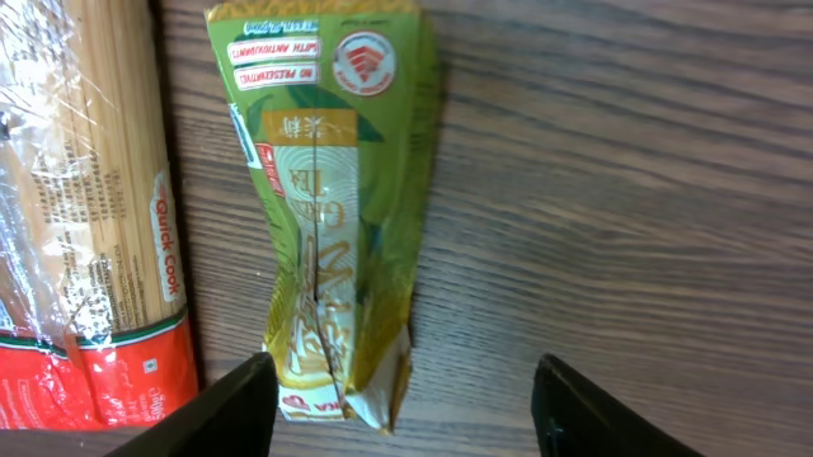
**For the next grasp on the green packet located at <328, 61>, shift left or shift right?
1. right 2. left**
2

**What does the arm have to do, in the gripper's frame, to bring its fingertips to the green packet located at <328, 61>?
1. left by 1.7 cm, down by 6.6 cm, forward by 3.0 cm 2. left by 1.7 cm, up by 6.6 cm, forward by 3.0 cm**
2

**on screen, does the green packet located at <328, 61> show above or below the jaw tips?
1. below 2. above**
2

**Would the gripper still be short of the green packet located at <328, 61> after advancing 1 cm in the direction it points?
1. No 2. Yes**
2

